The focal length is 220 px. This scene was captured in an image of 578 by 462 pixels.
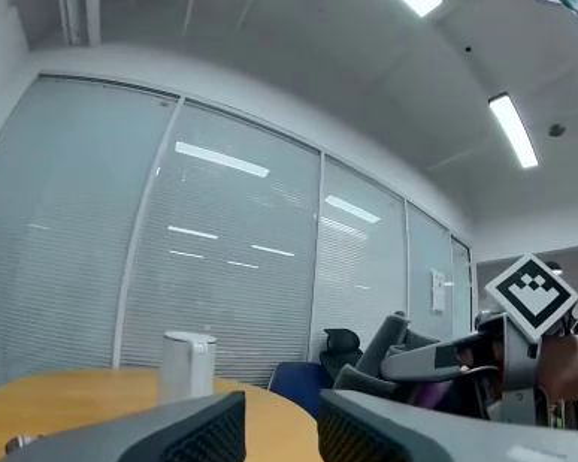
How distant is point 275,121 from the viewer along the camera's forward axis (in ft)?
5.87

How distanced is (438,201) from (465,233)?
3.209 ft

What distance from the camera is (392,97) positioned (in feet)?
9.12

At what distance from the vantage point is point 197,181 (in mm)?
1328

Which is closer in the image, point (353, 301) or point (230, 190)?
point (230, 190)

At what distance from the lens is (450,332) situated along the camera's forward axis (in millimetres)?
2316

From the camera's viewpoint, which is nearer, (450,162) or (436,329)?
(436,329)

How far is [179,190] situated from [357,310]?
4.829 feet

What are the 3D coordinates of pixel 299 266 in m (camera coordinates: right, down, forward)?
(0.069, 0.234, 1.471)

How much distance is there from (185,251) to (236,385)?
2.417 ft

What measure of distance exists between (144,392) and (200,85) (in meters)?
1.92

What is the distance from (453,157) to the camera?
8.839 ft

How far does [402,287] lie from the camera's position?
1965 millimetres

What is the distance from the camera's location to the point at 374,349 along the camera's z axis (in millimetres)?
208

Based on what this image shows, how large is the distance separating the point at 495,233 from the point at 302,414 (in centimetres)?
438.5

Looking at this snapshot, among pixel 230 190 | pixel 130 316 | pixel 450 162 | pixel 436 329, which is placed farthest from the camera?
pixel 450 162

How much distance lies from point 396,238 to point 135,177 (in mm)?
2171

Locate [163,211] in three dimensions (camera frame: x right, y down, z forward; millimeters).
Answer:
(-686, -128, 1177)

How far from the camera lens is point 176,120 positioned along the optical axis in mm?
1388

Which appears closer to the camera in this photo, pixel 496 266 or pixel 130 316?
pixel 130 316

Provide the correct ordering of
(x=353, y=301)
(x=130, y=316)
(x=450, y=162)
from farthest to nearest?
(x=450, y=162) → (x=353, y=301) → (x=130, y=316)

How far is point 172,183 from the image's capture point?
1.25m

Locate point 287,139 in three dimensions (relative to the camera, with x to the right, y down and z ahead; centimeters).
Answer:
(-1.3, -71.8, 177.7)
